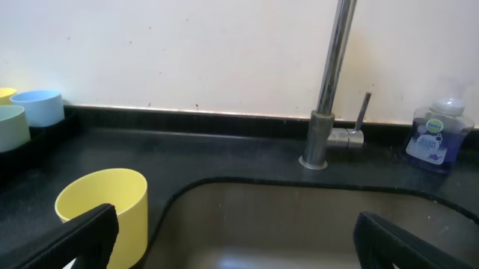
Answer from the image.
Horizontally in the image, the soap bottle at pixel [438, 138] is, relative to the faucet at pixel [334, 82], to the right.
The way the faucet at pixel [334, 82] must go, vertically in the frame, to land at the soap bottle at pixel [438, 138] is down.
